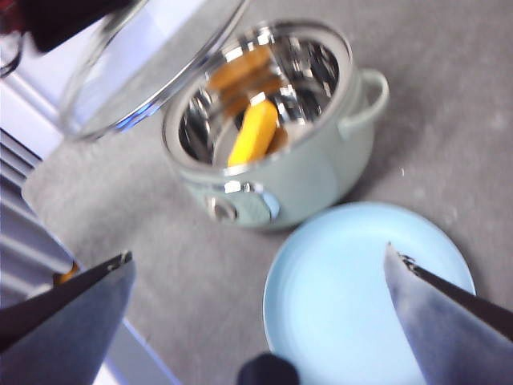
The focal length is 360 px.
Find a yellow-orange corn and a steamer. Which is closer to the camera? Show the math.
Yellow-orange corn: at (252, 132), depth ≈ 45.1 cm
Steamer: at (321, 172), depth ≈ 37.1 cm
Comparison: 37.1 < 45.1
Closer to the camera: steamer
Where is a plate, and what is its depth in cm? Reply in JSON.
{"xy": [361, 297], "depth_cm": 36.5}
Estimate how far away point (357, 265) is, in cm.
38.5
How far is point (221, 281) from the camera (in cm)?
44.5
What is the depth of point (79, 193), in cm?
66.3
